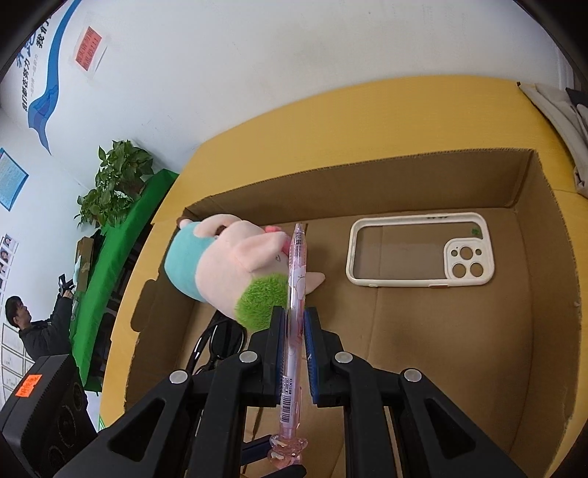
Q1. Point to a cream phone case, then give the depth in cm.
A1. (419, 254), 19.8 cm

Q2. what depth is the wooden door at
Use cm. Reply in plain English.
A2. I can't see the wooden door here.

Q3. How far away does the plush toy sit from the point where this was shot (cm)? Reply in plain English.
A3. In this image, the depth of the plush toy is roughly 19.3 cm.

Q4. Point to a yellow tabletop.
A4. (331, 118)

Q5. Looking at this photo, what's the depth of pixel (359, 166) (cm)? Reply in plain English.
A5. From the viewpoint of this photo, pixel (359, 166) is 19.3 cm away.

